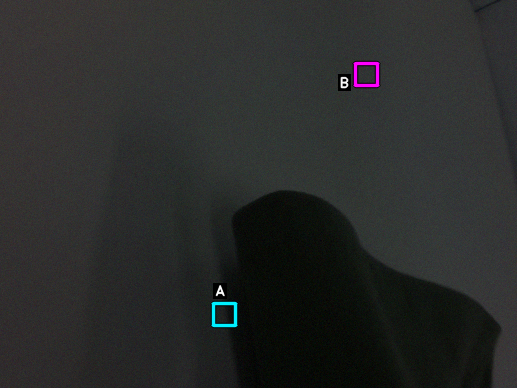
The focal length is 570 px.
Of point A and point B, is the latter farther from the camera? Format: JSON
{"estimate": true}
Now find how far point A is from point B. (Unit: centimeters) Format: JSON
{"estimate_cm": 29.8}
